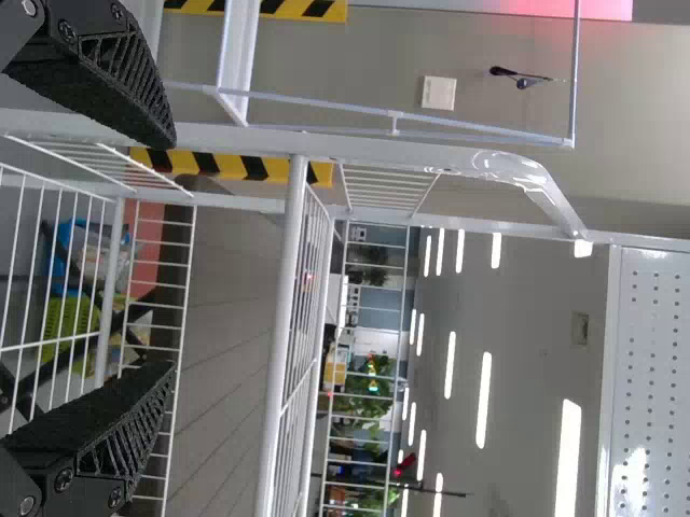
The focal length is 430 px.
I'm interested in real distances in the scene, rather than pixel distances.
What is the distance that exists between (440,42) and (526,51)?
1.038 feet

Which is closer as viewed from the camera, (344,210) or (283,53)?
(344,210)

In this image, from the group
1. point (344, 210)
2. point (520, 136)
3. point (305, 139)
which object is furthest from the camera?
point (520, 136)

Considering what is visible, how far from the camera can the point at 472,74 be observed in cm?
155.3

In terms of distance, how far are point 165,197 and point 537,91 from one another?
4.783 feet

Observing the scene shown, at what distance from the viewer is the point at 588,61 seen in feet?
5.02

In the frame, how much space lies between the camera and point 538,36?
5.095 feet

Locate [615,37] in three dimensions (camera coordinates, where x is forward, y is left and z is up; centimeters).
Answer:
(153.1, -98.9, 79.5)

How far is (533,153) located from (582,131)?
0.19m

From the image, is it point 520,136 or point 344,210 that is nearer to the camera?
point 344,210

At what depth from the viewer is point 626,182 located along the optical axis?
147.7 cm

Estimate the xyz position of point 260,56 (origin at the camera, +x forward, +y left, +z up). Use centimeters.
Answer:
(163.2, 32.5, 76.8)

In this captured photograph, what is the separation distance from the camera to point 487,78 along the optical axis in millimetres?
1547

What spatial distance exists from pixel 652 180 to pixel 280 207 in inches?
59.30

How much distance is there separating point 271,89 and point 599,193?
49.56 inches

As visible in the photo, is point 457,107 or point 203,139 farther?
point 457,107

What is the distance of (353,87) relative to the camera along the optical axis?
158.8 cm

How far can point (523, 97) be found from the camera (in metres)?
1.53

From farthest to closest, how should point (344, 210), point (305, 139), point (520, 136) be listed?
point (520, 136) → point (344, 210) → point (305, 139)

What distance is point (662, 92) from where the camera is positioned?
149.7 cm

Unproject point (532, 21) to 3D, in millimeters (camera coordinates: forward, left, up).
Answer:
(1558, -698, 869)

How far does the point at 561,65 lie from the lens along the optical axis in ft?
5.04

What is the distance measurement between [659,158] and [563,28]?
0.59m
